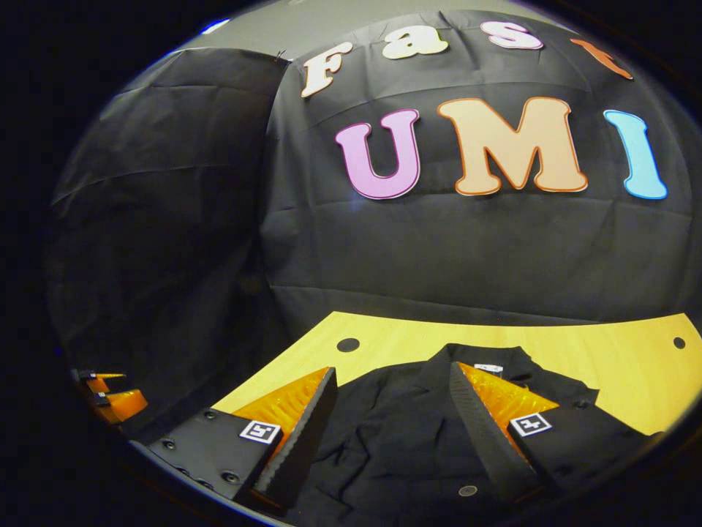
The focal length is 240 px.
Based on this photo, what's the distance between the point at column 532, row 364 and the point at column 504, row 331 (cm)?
~15.3 centimeters
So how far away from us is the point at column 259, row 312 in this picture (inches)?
~41.1 inches
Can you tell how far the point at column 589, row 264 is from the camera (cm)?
~39.3 centimeters
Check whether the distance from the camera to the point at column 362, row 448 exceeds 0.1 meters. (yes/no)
yes
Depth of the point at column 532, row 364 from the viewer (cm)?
~30.1 centimeters
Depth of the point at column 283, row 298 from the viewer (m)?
~1.161 meters
